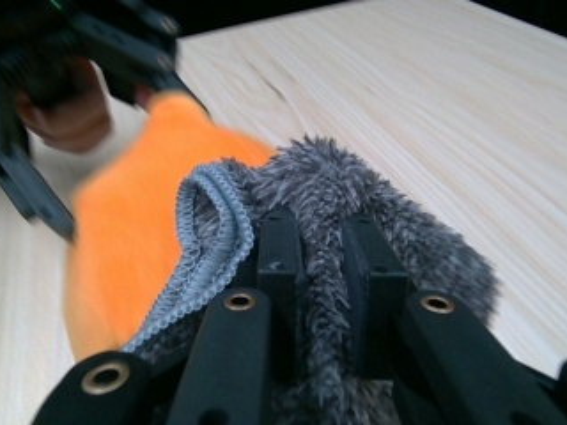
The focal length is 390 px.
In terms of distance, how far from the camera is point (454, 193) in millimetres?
272

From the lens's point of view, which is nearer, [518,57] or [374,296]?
[374,296]

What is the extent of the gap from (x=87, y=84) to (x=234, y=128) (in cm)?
14.6

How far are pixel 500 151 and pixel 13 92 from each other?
0.321m

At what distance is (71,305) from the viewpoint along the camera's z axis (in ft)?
0.371

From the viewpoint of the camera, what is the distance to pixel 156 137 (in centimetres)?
15.0

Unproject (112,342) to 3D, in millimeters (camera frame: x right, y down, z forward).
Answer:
(-43, 33, 97)

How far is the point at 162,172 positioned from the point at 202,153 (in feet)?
0.052

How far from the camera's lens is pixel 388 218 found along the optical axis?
0.104 meters

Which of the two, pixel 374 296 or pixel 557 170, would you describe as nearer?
pixel 374 296

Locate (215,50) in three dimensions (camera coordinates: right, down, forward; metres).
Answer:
(-0.083, -0.197, 0.464)

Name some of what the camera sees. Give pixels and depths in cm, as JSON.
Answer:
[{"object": "orange toy", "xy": [132, 231], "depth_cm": 12.0}]

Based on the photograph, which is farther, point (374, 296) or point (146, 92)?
point (146, 92)

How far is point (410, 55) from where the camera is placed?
42.9 cm

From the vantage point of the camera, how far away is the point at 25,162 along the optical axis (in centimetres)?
14.6

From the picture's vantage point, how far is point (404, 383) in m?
0.068

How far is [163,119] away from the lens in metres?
0.157

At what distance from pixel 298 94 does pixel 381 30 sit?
0.612 ft
